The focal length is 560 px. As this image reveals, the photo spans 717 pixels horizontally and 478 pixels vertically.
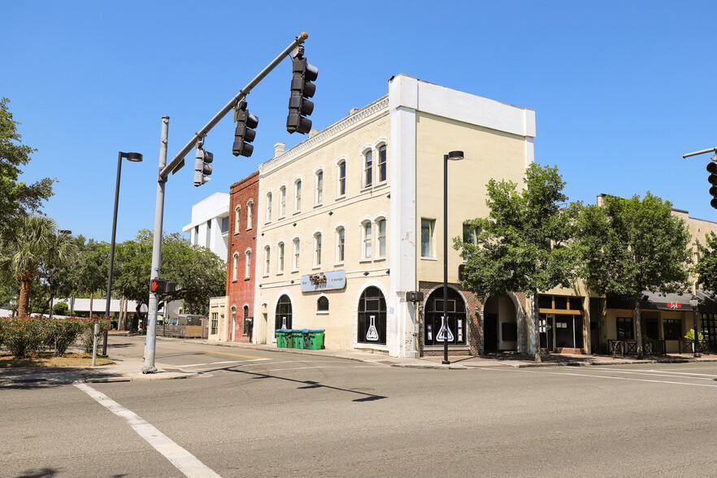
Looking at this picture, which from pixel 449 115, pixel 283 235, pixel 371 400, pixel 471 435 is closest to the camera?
pixel 471 435

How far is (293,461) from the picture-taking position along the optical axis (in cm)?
616

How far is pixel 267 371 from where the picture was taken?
17.6 meters

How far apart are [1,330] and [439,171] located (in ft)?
63.1

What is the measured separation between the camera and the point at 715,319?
37.5 m

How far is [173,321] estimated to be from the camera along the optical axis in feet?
204

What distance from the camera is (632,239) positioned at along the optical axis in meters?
27.4

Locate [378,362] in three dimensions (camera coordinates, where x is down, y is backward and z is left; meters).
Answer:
(5.08, -23.28, -0.82)

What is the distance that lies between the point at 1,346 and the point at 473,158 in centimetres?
2255

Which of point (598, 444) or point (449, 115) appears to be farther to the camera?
point (449, 115)

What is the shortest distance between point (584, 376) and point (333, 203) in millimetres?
17914

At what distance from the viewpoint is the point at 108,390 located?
1258 cm

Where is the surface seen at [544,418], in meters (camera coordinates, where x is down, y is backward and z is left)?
(2.87, -9.05, -2.98)

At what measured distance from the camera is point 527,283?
2344 cm

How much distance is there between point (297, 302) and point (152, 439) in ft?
89.3

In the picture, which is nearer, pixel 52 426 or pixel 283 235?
pixel 52 426

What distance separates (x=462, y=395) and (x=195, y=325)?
148ft

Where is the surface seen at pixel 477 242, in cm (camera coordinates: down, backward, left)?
(17, -2694, -568)

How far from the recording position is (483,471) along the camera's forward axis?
19.1ft

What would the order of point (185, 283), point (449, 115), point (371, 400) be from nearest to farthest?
point (371, 400) < point (449, 115) < point (185, 283)

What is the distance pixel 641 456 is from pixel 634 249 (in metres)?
23.6

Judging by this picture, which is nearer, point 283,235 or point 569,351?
point 569,351

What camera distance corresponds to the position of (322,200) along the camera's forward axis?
33.2m
